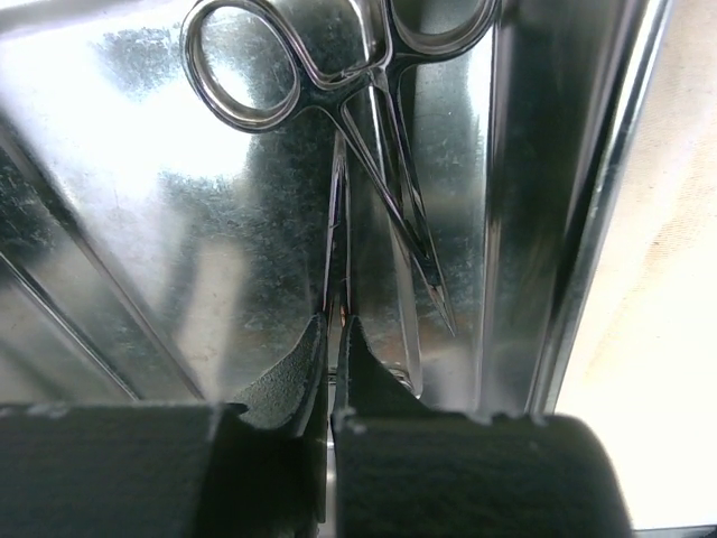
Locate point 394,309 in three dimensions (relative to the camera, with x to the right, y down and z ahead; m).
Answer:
(0.013, 0.012, 0.153)

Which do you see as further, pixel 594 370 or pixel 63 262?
pixel 594 370

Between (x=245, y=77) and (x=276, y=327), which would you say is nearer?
(x=245, y=77)

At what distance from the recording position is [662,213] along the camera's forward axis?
0.417 feet

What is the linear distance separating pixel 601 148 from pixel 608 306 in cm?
10.7

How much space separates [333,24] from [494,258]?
8.1 centimetres

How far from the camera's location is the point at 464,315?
0.513 ft

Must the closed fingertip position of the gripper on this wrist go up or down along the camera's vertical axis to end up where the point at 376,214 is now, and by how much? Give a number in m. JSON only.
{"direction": "up", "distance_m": 0.034}

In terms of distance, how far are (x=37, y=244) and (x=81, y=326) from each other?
0.036 m

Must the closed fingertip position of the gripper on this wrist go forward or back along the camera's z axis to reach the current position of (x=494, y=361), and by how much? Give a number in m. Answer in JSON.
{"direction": "forward", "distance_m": 0.020}

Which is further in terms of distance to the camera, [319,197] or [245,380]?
[245,380]

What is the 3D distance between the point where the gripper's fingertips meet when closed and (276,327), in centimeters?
2.5

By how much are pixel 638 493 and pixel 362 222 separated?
0.287 meters

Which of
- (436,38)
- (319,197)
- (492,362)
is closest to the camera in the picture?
(436,38)

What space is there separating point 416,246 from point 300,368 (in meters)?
0.056

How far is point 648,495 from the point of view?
0.943 feet

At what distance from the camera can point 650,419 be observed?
214mm

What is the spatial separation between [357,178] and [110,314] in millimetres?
98

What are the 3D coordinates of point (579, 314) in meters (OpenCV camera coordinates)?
(0.048, 0.009, 0.093)

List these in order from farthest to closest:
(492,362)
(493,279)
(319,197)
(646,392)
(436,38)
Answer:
(646,392), (492,362), (493,279), (319,197), (436,38)

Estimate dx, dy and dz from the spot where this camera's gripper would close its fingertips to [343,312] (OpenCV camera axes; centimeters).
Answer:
(0.1, -0.4, 0.3)

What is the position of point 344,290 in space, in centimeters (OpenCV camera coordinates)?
(-0.4, 0.6, 14.6)

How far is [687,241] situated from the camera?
0.135 meters

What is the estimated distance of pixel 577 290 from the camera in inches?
3.43

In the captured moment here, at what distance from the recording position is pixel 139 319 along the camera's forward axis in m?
0.151

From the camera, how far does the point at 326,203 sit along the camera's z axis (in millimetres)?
122

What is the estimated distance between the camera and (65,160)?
0.360ft
